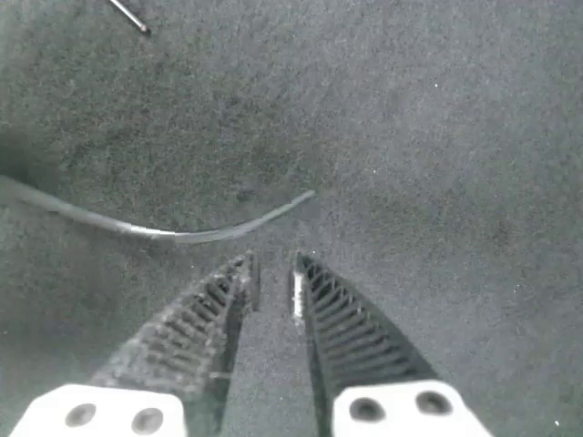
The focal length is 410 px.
What's the extra depth of point (549, 316) beyond point (393, 41)?
28 millimeters, approximately.
Give the 3D distance separating point (532, 363) and point (90, 310).
Somewhere around 214 millimeters.
depth of point (90, 310) relative to point (153, 24), how much more
Point (90, 310) is 27 millimeters farther back.
Point (532, 363) nearer to the lens than point (207, 288)?
No.
Distance of point (515, 311) from the lens?
Looks like 197 millimeters.
What is the distance between point (515, 311) and point (393, 41), measured point to point?
The distance is about 136 millimeters.
